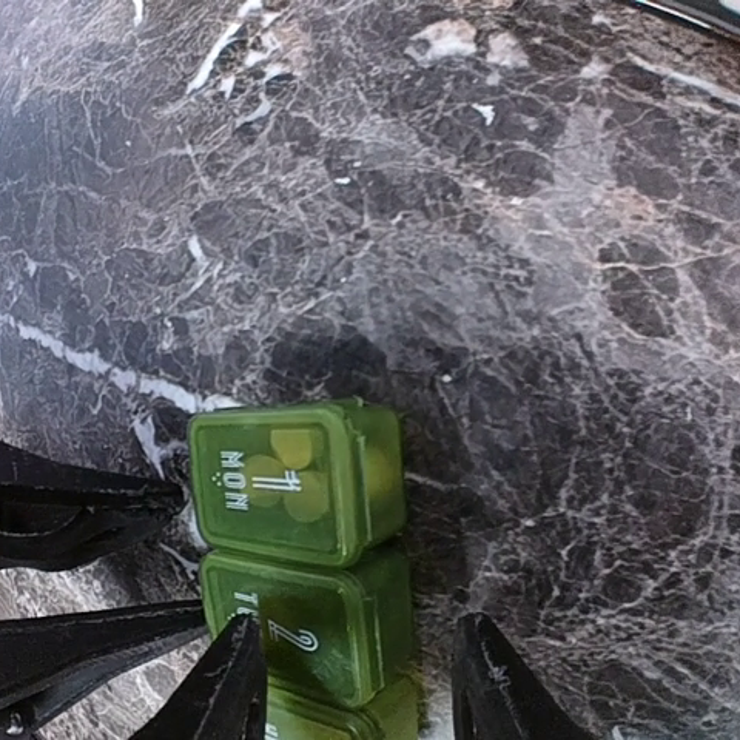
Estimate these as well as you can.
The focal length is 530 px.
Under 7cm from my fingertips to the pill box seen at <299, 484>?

Yes

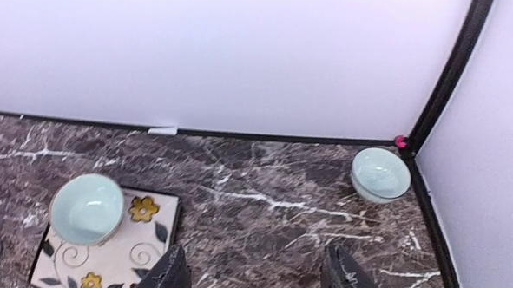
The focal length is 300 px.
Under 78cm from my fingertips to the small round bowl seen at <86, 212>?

Yes

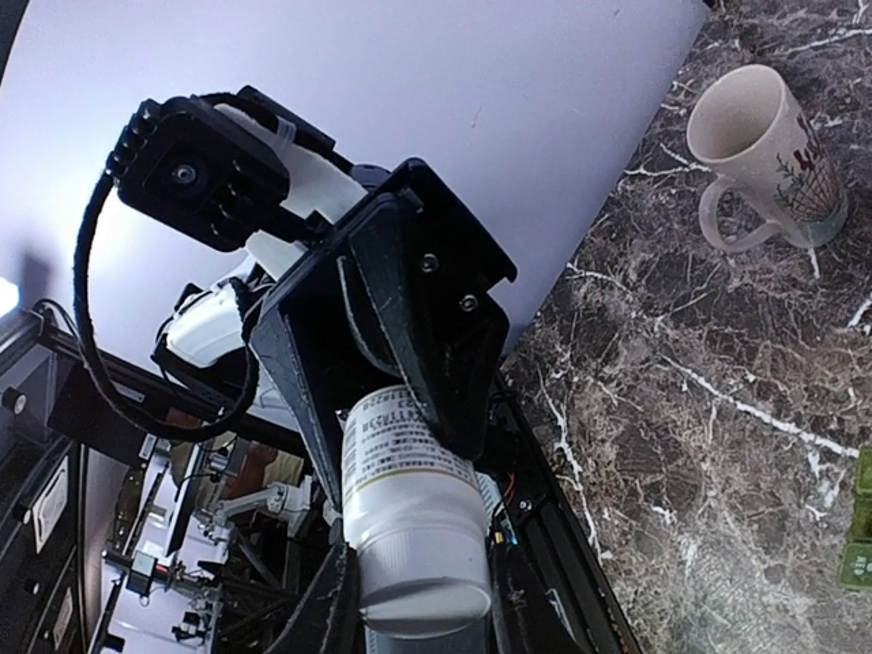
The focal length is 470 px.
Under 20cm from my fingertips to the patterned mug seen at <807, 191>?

No

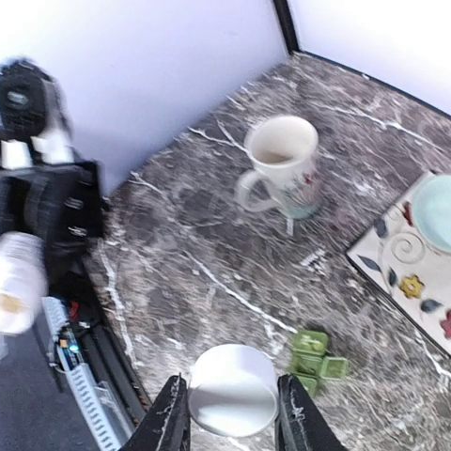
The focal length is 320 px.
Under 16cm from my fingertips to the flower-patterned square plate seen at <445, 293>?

No

